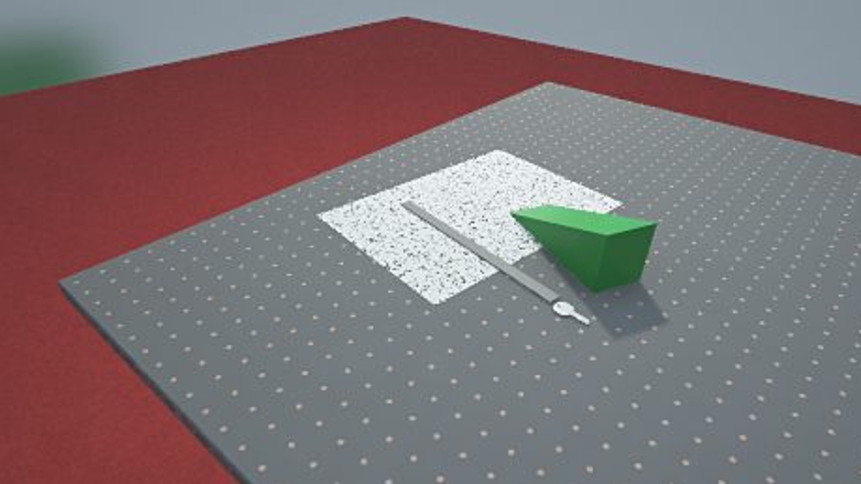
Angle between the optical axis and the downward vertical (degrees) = 57
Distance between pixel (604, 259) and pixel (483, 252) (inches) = 6.2
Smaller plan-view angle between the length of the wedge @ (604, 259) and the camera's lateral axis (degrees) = 68
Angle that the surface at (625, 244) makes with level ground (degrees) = 90
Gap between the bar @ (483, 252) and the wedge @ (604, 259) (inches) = 1.6
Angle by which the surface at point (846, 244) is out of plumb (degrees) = 90
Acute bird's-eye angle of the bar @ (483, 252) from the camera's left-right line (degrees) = 52
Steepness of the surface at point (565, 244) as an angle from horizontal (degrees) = 90
